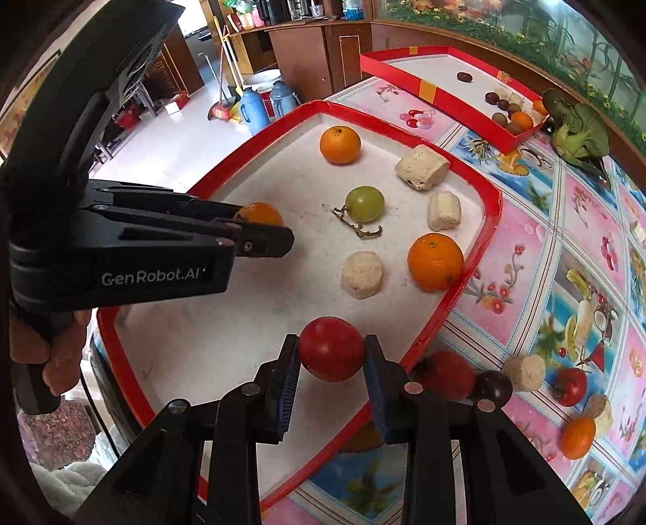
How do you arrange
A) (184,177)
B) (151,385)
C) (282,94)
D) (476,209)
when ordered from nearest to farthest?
(151,385), (476,209), (282,94), (184,177)

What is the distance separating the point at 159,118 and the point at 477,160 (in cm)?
353.8

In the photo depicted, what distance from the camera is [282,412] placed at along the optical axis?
7.0 cm

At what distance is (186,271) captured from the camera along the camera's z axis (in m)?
0.065

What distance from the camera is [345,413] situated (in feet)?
0.443

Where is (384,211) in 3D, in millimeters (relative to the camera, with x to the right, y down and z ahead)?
(42, -51, 183)

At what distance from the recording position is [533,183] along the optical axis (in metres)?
0.190

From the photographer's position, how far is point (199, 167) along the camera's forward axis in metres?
1.448

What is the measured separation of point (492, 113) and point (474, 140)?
0.315 feet

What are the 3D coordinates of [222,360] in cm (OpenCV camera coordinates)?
(-7.4, 5.6, 15.2)

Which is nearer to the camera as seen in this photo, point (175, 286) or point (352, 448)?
point (175, 286)

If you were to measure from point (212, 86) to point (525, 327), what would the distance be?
361.9 cm

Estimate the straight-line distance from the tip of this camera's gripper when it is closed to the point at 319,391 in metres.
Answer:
0.036

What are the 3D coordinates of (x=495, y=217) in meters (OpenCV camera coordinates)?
(0.122, -0.044, 0.150)

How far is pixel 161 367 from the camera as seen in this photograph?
5.98 inches

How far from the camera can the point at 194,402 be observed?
0.142 m

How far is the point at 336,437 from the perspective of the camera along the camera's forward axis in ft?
0.386

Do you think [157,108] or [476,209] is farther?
[157,108]

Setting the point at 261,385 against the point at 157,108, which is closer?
the point at 261,385

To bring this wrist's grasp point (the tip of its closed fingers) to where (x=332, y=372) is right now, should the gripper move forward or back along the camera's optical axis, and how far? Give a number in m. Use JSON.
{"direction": "back", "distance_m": 0.028}

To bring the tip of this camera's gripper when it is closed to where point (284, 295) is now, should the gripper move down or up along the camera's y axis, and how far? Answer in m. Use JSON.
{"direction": "up", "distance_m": 0.025}

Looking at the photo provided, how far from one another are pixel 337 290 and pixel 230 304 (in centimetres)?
7.7

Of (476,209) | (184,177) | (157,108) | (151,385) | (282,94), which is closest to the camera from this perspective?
(151,385)

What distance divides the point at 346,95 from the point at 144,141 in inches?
117.62

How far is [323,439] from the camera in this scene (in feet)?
0.426

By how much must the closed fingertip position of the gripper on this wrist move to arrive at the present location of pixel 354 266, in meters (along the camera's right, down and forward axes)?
(0.014, -0.043, 0.020)

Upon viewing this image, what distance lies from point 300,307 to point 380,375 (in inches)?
3.40
